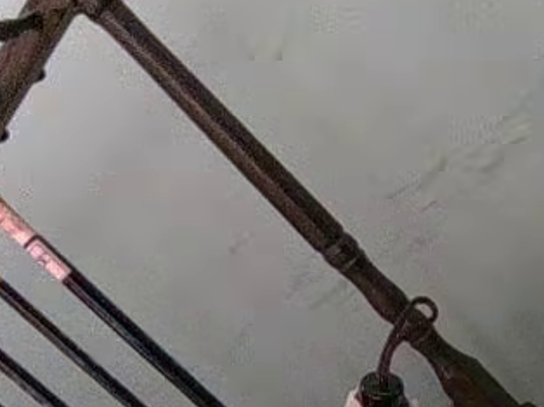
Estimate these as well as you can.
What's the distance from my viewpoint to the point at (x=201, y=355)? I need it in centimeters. About 49.1 centimeters.
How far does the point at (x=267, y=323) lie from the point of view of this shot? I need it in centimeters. About 44.8 centimeters.
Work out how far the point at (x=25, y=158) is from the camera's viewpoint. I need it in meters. About 0.460 meters.
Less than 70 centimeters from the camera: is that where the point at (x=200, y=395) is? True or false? True.
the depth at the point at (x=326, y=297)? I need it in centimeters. About 41.7 centimeters.
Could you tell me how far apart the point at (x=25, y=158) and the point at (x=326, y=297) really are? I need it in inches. About 8.4 inches.
